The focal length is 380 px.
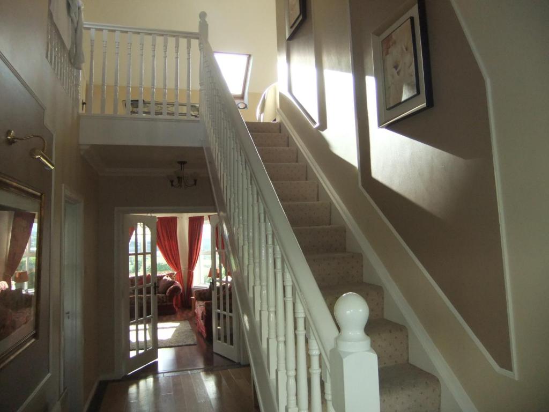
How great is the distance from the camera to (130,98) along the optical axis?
353 cm

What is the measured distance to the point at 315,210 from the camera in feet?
9.48

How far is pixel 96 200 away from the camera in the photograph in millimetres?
4570

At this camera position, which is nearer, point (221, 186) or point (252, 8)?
point (221, 186)

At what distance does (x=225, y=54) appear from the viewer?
22.1 feet

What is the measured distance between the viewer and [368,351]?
917 mm

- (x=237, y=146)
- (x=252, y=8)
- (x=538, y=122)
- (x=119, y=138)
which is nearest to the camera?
(x=538, y=122)

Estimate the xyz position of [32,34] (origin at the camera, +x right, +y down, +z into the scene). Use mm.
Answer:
(-1285, -912, 2016)

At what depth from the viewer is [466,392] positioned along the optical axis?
165cm

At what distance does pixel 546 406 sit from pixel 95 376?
14.5 ft

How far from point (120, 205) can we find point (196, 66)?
121 inches

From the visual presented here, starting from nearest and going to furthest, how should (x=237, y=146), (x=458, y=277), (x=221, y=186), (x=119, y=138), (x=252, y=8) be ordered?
(x=458, y=277) < (x=237, y=146) < (x=221, y=186) < (x=119, y=138) < (x=252, y=8)

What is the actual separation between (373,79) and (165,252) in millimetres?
8946

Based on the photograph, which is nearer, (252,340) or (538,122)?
(538,122)

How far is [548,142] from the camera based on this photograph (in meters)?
1.27

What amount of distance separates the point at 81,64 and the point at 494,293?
3.21 metres

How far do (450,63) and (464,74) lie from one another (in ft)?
0.42

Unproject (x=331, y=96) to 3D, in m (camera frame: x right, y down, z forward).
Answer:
(0.45, -0.86, 2.97)

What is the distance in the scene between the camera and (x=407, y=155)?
2023mm

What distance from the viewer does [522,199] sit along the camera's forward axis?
1354mm

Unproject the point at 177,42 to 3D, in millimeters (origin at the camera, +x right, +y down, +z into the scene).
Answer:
(-903, -1515, 3525)

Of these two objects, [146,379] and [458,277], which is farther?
[146,379]

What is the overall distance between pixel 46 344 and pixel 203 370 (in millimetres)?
3044
